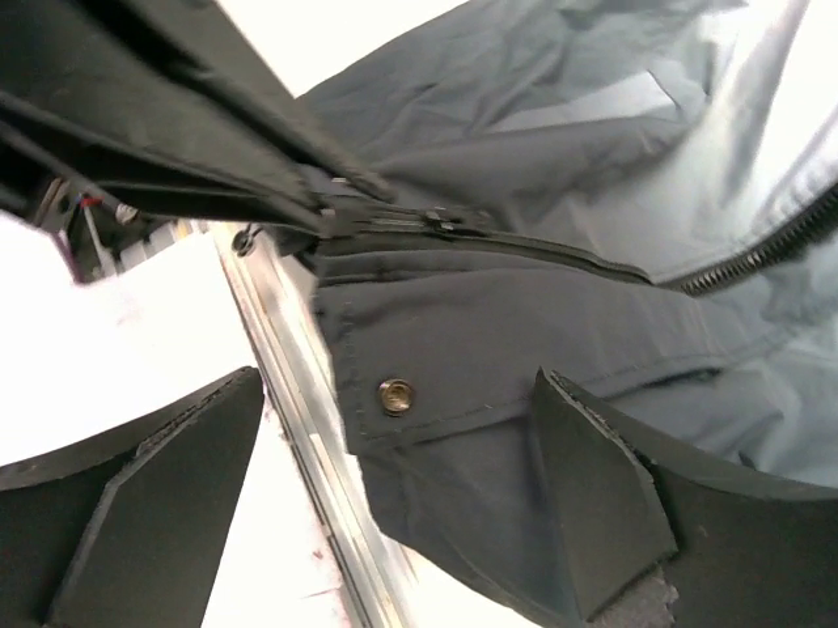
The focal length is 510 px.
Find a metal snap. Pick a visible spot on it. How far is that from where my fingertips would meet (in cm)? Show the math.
Where the fingertips would meet: at (397, 378), depth ≈ 14.9 cm
Metal snap: at (394, 391), depth ≈ 14.8 cm
Forward = object depth - fingertip depth = 14.8 - 14.9 = -0.1 cm
Right of the fingertips ≈ -0.1 cm
Down from the fingertips ≈ 0.4 cm
Straight-line distance = √(forward² + right² + down²) = √((-0.1)² + (-0.1)² + 0.4²) = 0.4 cm
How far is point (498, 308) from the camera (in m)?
0.161
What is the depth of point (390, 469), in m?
0.156
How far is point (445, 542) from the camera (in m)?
0.166
